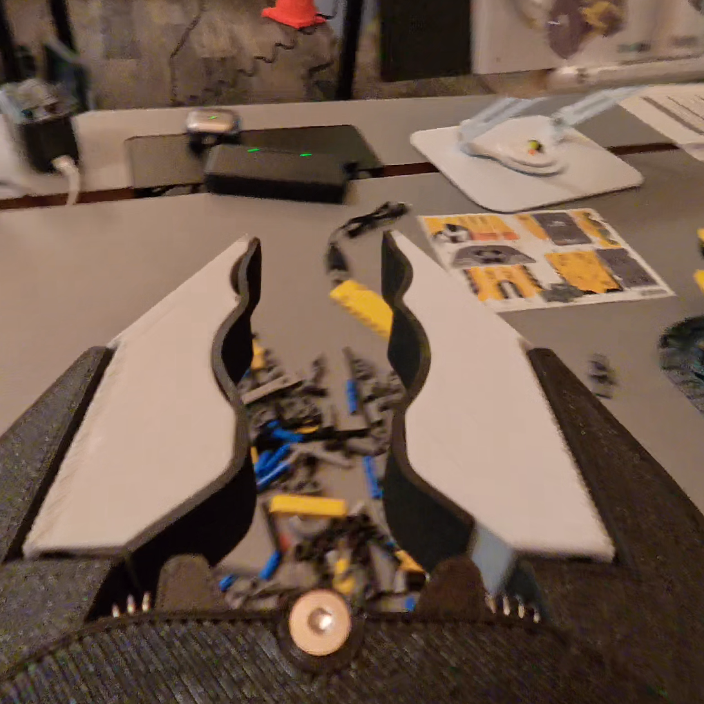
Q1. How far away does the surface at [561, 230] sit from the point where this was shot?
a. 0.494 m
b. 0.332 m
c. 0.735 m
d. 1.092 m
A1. a

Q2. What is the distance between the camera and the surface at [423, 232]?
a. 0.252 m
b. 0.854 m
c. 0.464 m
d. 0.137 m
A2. c

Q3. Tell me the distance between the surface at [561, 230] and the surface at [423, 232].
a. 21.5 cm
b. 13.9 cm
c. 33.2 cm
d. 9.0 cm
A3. b

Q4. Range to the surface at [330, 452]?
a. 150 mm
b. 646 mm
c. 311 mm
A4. c

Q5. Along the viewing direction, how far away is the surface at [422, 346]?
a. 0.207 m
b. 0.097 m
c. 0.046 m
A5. b

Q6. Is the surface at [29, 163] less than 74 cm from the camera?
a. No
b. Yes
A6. b

